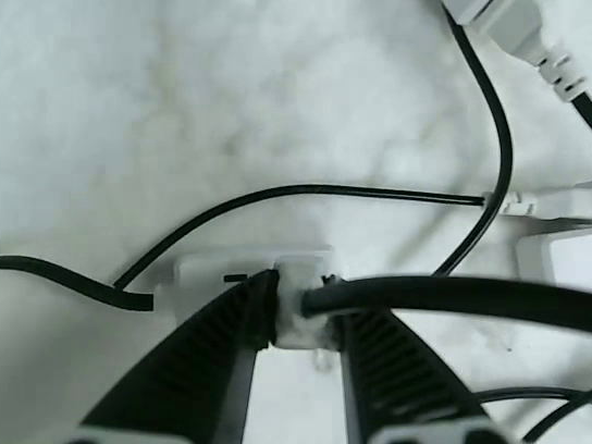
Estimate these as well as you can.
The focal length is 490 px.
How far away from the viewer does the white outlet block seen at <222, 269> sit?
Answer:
approximately 15.2 centimeters
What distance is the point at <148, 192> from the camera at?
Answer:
approximately 17.0 centimeters
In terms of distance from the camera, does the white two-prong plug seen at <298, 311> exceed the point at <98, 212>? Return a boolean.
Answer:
false
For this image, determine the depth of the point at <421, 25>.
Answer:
approximately 18.1 centimeters
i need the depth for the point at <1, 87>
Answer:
approximately 17.3 centimeters
